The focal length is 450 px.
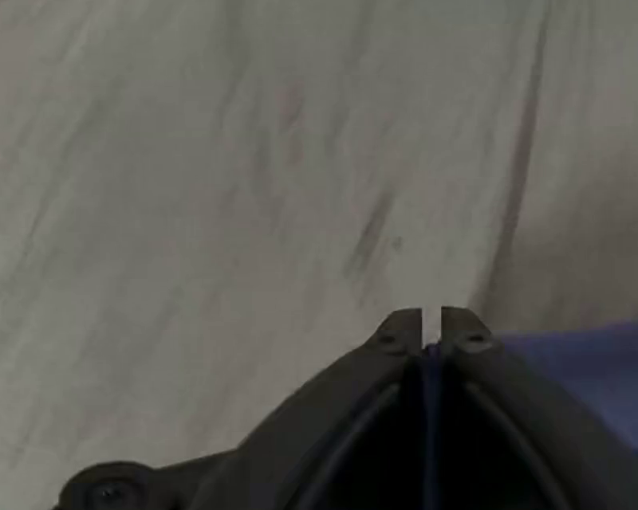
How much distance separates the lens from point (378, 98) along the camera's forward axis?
173 mm

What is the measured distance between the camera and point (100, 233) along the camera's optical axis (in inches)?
7.25

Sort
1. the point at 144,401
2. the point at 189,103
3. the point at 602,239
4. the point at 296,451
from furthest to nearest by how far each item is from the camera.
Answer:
the point at 189,103 → the point at 144,401 → the point at 602,239 → the point at 296,451

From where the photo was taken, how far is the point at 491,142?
0.530 feet

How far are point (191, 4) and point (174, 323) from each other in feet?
0.497

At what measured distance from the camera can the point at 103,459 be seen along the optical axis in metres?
0.167

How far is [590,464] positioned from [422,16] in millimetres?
185

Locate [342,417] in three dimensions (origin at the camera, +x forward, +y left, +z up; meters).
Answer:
(0.079, -0.003, -0.029)

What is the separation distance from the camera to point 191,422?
0.535ft

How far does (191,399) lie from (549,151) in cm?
16.5

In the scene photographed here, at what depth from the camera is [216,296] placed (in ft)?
0.557

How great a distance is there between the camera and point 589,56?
0.525ft

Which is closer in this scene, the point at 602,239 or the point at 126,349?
the point at 602,239

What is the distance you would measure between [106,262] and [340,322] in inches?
3.89

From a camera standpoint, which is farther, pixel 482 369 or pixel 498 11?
pixel 498 11

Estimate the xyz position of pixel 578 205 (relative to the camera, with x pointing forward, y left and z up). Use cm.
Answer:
(15.1, -9.7, 1.5)

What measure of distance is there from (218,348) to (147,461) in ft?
0.184

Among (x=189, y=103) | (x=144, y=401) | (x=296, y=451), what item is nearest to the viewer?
(x=296, y=451)

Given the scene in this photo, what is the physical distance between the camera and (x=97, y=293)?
17.9 centimetres

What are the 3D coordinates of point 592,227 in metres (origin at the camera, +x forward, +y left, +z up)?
(0.149, -0.101, 0.006)

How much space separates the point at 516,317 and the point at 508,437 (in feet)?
0.286

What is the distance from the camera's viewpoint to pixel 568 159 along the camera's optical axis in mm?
155
